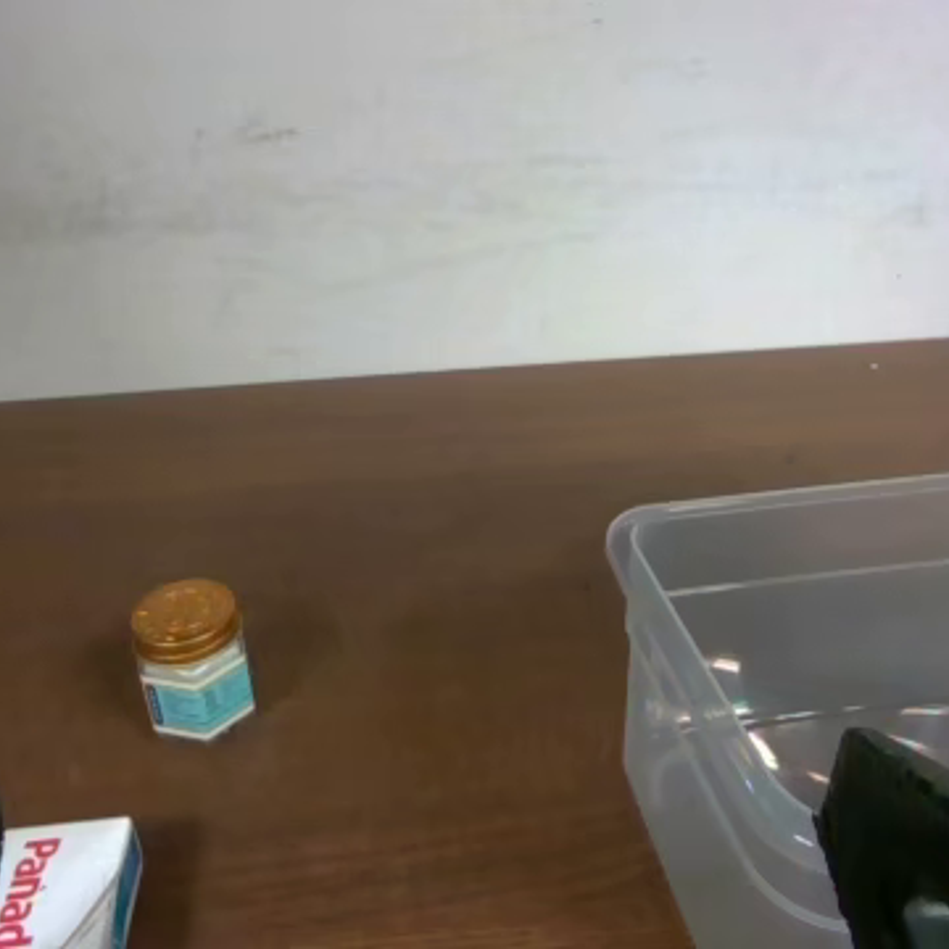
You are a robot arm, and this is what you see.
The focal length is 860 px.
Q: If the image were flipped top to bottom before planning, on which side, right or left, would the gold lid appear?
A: left
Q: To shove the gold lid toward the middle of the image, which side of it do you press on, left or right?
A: left
